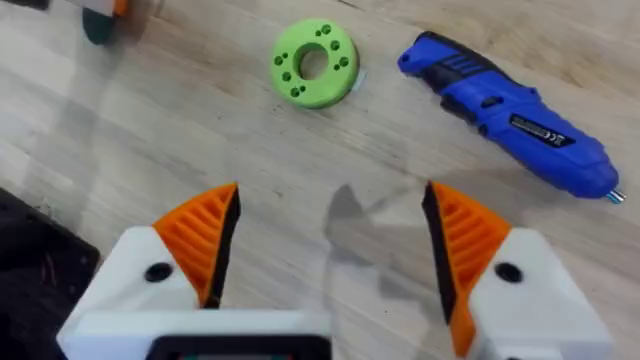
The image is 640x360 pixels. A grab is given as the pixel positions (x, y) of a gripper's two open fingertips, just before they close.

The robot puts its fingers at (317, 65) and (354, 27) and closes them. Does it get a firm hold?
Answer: Yes

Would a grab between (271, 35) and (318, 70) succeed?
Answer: Yes

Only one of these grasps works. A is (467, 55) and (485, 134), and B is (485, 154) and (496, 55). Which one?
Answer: B

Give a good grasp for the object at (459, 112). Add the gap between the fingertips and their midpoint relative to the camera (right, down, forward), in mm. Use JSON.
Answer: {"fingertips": [[473, 145], [533, 78]], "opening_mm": 77, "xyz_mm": [160, -56, 329]}

